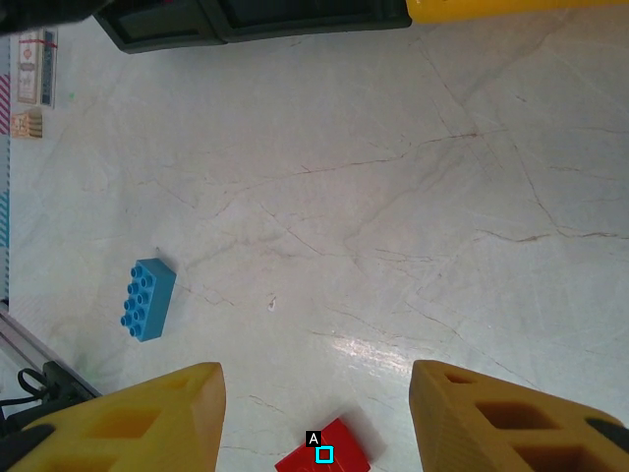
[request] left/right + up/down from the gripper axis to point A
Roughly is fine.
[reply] right 1 centimetre, down 13 centimetres
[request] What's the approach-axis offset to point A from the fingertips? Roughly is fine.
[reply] 7 centimetres
